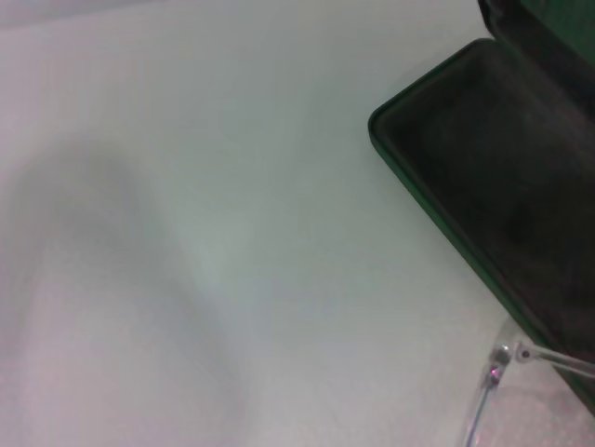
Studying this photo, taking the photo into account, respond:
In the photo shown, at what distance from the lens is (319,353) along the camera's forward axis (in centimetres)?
22.6

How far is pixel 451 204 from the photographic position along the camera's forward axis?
224 millimetres

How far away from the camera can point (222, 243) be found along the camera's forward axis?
25.0cm

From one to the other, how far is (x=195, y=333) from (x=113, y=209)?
7.5cm

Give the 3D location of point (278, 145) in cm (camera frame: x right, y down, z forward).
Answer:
(-1.2, -3.7, 25.9)

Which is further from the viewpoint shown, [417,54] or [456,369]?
[417,54]

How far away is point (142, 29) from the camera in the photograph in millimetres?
296

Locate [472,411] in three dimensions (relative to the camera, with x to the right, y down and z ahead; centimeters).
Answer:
(6.1, 6.7, 20.7)

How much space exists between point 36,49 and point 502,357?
27.8cm

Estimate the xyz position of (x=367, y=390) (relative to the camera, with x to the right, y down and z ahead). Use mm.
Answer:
(24, 63, 217)

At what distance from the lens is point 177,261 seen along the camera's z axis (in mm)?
253

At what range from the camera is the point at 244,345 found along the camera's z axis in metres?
0.234

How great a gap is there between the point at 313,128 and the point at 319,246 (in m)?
0.056

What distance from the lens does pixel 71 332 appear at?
0.254 meters

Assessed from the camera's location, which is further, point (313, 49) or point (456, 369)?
point (313, 49)

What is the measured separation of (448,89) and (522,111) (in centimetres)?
3.1

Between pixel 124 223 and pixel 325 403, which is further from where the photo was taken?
pixel 124 223

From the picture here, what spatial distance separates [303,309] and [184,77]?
133mm

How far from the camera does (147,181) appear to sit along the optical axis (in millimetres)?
269

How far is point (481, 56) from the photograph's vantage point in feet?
0.774

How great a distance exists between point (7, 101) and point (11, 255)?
87 mm
